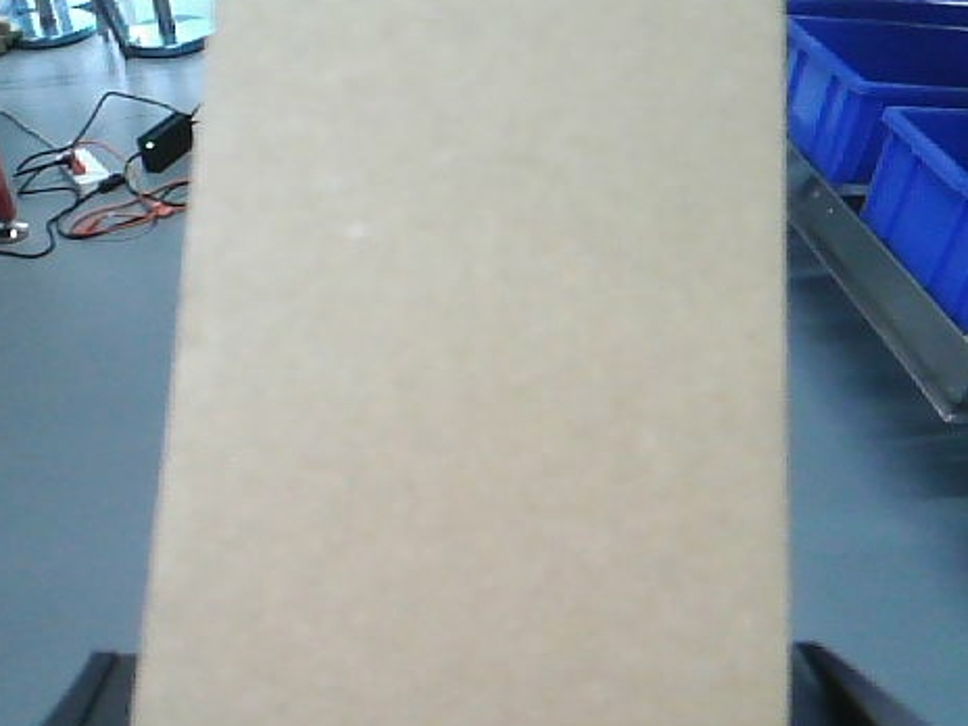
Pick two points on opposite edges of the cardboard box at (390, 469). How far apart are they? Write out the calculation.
Physical size ~ 4.8 cm
Opposite edges: (163, 469), (785, 469)
Size in the image = 785 - 163 = 622 px
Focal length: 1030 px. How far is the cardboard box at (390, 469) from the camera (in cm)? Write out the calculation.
Distance from the camera = focal length * physical size / size in the image = 1030 * 4.8 / 622 = 7.9 cm
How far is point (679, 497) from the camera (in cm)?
7.9
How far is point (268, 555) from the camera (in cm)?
7.9
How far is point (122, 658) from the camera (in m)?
0.101
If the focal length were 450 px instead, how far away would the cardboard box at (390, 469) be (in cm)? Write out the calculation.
Distance from the camera = focal length * physical size / size in the image = 450 * 4.8 / 622 = 3.5 cm
